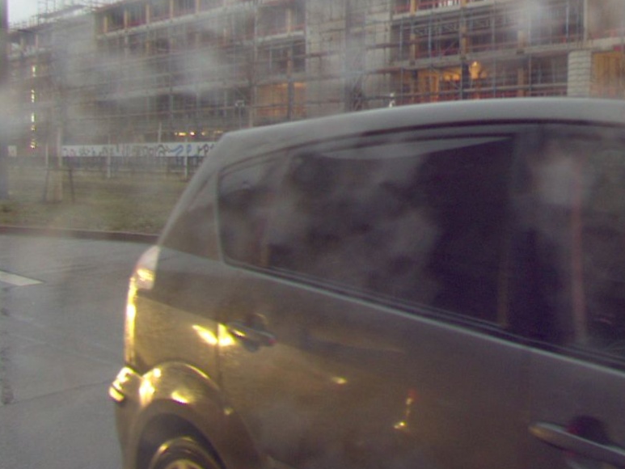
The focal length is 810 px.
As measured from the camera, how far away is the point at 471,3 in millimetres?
57469

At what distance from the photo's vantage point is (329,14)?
230 ft

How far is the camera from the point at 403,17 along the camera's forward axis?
62.9 meters

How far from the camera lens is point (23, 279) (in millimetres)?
10199

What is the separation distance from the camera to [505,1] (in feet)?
180

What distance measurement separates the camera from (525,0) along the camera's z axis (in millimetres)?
53467

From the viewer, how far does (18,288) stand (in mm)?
9415

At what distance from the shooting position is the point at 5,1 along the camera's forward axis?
2871 centimetres

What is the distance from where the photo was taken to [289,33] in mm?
74848
